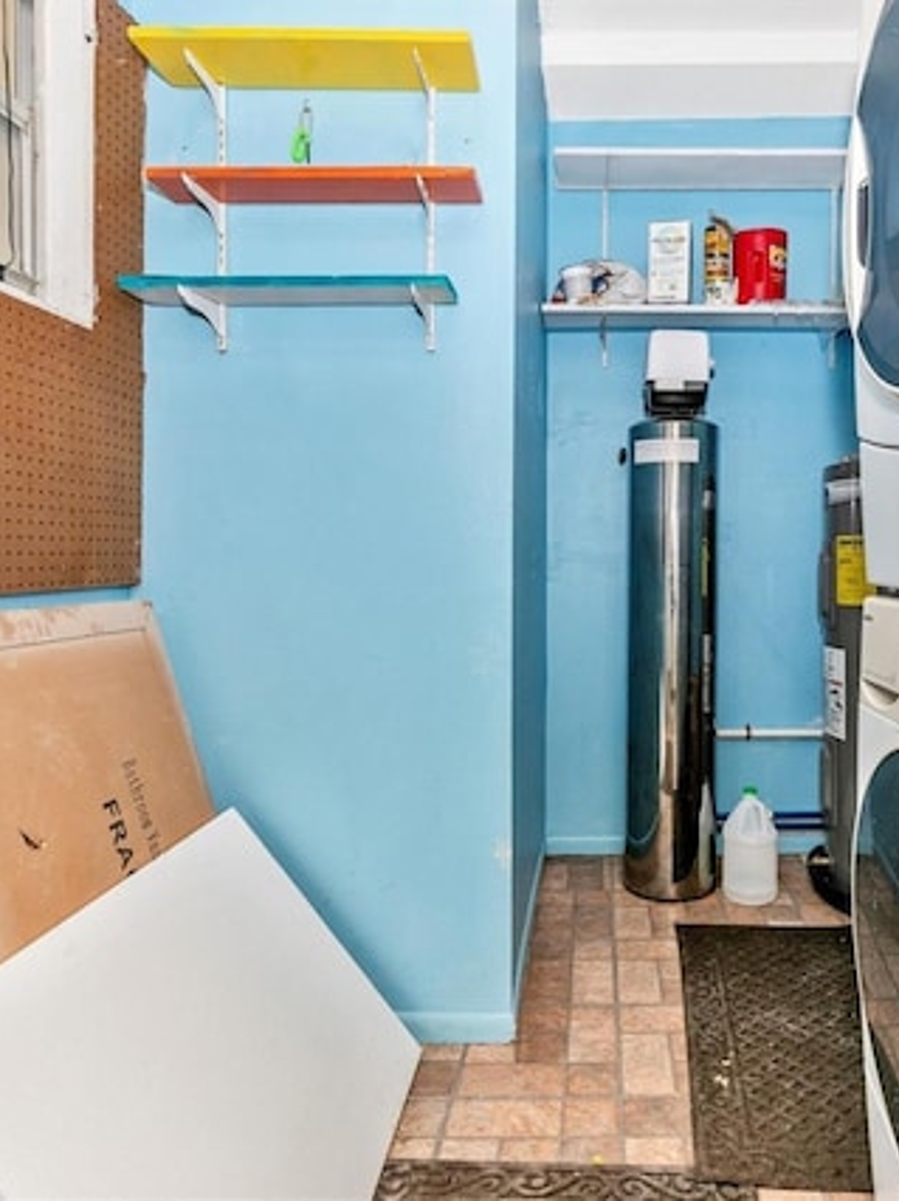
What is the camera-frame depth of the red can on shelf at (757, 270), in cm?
253.1
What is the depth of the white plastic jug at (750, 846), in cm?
241.8
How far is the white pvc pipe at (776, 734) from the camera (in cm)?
278.5
